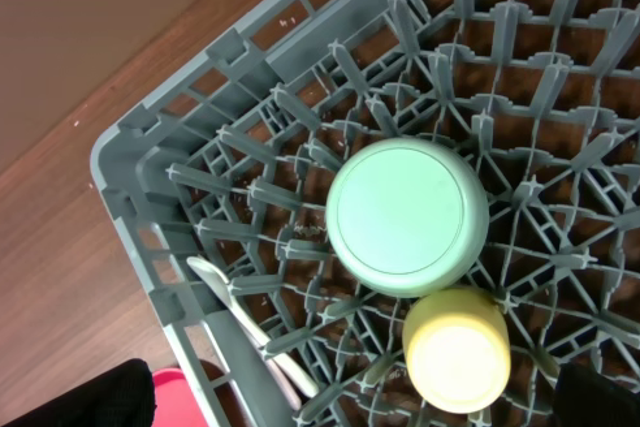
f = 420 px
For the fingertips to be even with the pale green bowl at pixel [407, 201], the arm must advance 18.2 cm.
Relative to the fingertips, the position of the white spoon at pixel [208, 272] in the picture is higher.
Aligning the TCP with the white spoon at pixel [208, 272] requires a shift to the left.
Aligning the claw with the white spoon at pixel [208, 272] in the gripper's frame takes 12.4 cm to the left and 11.2 cm down.
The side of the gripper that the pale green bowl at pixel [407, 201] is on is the right.
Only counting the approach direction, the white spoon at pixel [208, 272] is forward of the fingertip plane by 23.5 cm.
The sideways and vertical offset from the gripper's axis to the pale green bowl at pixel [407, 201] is 3.3 cm to the right and 2.6 cm down.
